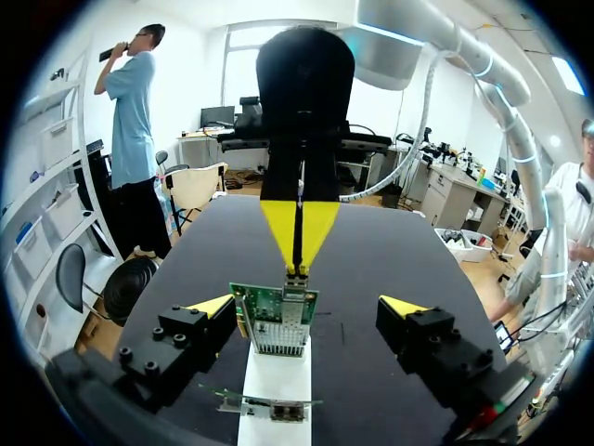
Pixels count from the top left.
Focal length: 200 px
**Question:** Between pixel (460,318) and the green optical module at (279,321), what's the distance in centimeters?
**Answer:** Roughly 35.1 cm in a straight line.

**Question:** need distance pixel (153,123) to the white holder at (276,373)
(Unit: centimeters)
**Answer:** Looks like 262.1 cm.

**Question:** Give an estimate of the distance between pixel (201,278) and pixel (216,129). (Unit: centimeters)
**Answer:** roughly 268.9 cm

